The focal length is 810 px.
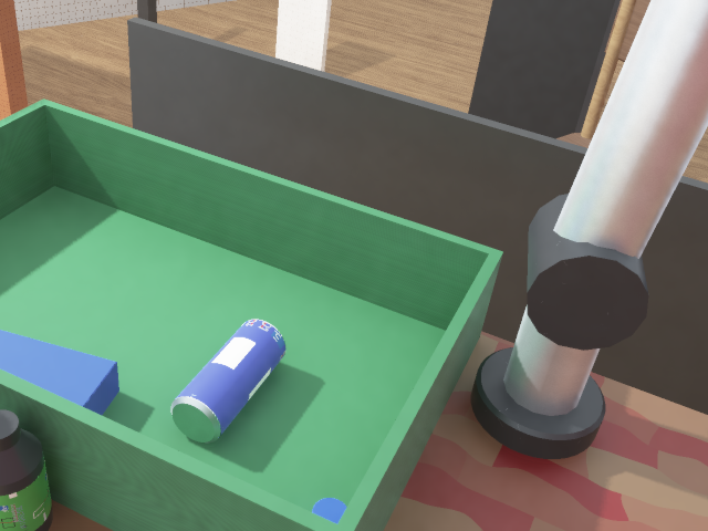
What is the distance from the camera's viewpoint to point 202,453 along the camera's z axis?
28.82 inches

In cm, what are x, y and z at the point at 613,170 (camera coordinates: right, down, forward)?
(20.1, -7.3, 62.9)

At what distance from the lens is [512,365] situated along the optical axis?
30.88 inches

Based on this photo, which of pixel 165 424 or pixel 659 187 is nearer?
pixel 659 187

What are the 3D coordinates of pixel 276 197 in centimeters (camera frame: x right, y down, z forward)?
(-8.9, -7.7, 91.5)

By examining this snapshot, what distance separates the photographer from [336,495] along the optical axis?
0.713 m

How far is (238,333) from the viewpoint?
0.796m

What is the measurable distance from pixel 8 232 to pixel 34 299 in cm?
13.7

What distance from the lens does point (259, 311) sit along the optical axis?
902 mm

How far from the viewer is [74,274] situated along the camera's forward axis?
3.002 feet

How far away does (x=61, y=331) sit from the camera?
2.750 feet

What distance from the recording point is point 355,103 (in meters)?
1.153

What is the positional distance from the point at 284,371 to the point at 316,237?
6.70 inches

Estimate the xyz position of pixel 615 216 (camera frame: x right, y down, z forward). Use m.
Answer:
(0.208, -0.039, 0.645)

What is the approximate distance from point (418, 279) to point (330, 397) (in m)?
0.173

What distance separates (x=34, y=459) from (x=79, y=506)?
78mm

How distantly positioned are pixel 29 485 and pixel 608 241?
1.616ft

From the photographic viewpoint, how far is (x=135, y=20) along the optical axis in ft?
4.099

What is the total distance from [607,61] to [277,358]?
119.4cm
